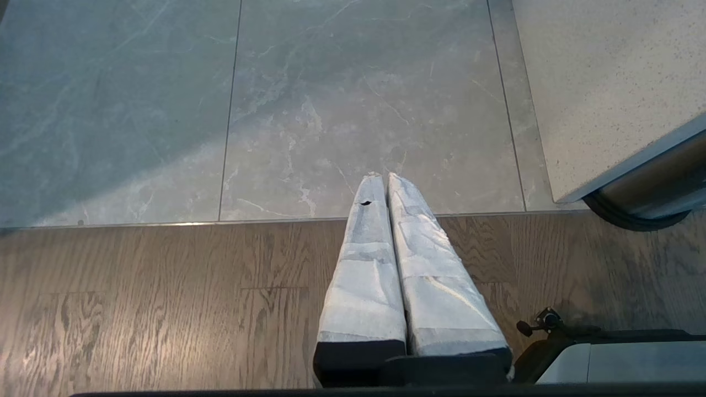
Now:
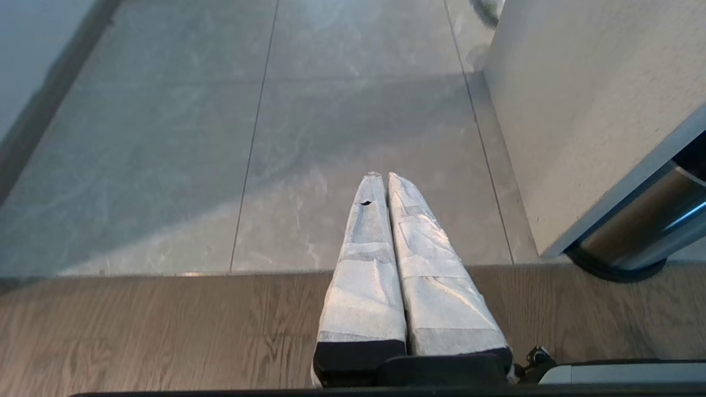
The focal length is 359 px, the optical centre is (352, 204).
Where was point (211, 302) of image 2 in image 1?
[201, 254]
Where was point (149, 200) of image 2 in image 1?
[122, 141]
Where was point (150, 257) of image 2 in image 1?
[131, 206]
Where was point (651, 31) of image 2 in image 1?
out of view
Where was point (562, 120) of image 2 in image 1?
[605, 46]
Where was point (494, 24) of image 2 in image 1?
out of view
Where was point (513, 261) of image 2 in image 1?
[525, 208]
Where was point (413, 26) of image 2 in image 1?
out of view
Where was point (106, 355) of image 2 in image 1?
[97, 309]
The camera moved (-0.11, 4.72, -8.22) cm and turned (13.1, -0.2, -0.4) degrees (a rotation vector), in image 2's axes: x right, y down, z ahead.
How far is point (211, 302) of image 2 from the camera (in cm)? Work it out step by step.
Match in image 1: (201, 254)
Lens distortion: small
Without the rotation = (201, 254) rotated by (-13.1, 0.2, 0.4) degrees = (193, 341)
Shift in y = 341 - 302 = 39 px
Pixels from centre = 341 - 204 = 137 px
Depth = (focal length × move down - pixels from centre × move ahead) / shift = (359 × 4.72 - 137 × (-8.22)) / 39 = (1694.48 - (-1126.14)) / 39 = 2820.62 / 39 = 72.3 cm
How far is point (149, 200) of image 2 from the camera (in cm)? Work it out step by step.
Match in image 1: (122, 141)
Lens distortion: small
Without the rotation = (122, 141) rotated by (-13.1, 0.2, 0.4) degrees = (127, 222)
Shift in x = 127 - 149 = -22 px
Pixels from centre = 127 - 352 = -225 px
Depth = (focal length × move right - pixels from centre × move ahead) / shift = (359 × (-0.11) - (-225) × (-8.22)) / (-22) = (-39.49 - 1849.5) / (-22) = -1888.99 / (-22) = 85.9 cm
